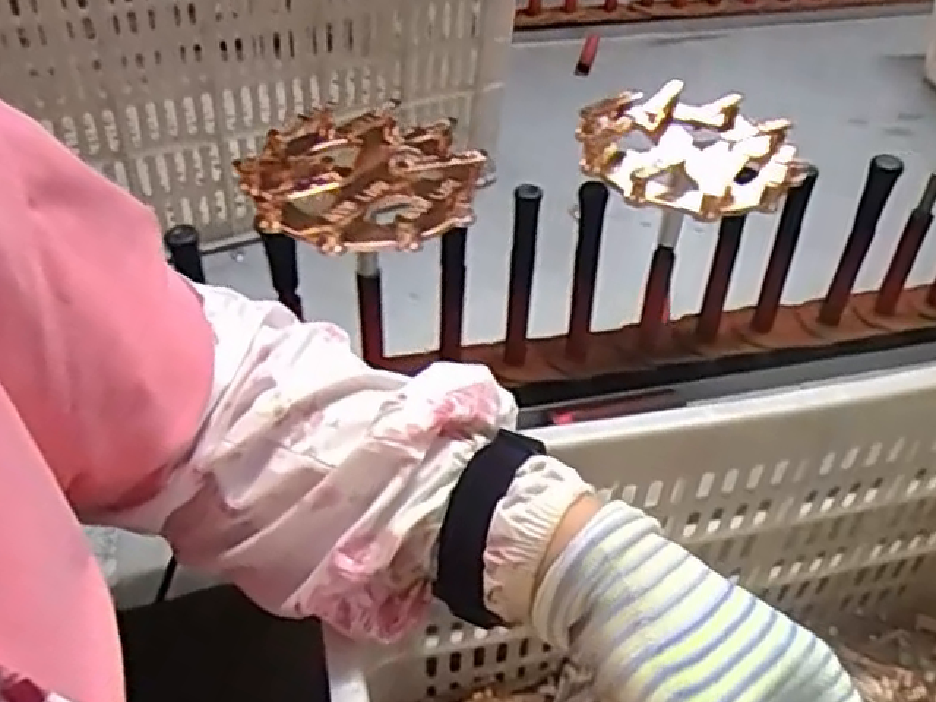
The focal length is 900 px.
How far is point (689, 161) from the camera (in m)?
0.57
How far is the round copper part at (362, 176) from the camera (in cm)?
52.8
